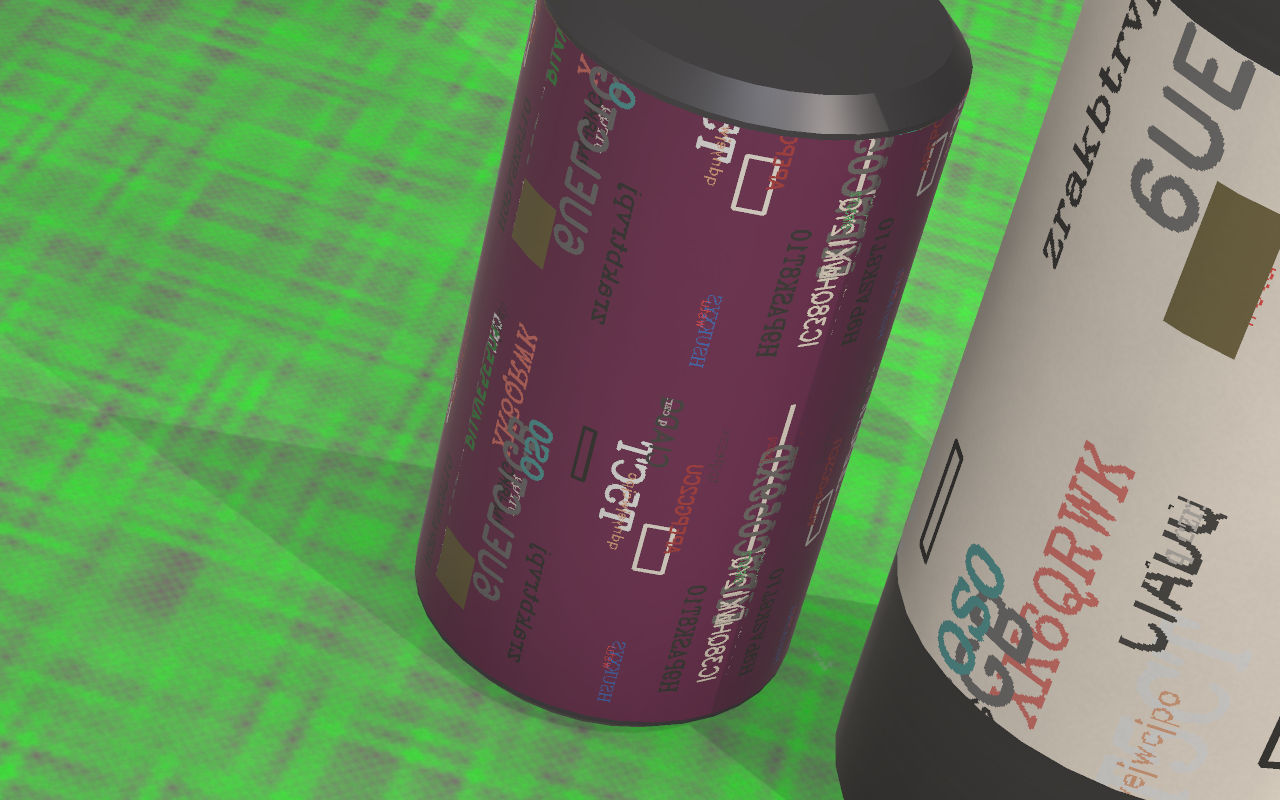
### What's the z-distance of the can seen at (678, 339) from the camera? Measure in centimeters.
41.5cm

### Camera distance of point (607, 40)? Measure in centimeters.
40.0cm

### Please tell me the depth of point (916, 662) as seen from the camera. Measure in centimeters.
43.7cm

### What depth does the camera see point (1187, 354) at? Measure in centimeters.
37.9cm

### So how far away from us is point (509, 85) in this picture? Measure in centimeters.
62.9cm

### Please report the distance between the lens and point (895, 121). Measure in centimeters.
40.1cm

